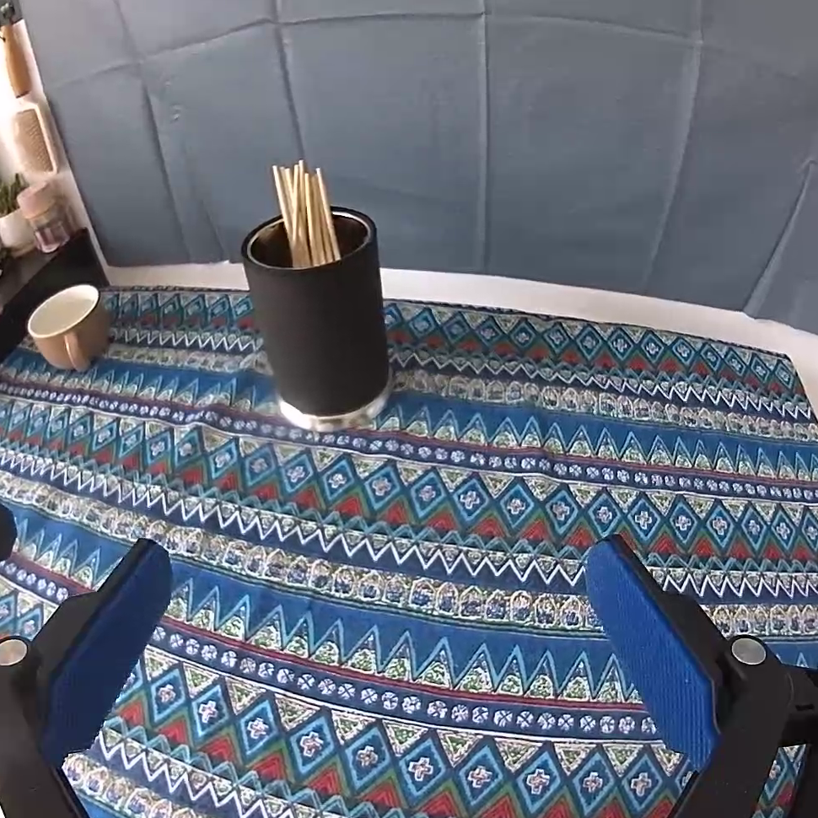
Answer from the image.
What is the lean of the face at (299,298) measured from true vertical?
0°
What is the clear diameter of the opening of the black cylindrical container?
9 cm
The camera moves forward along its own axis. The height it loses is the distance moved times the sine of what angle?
47°
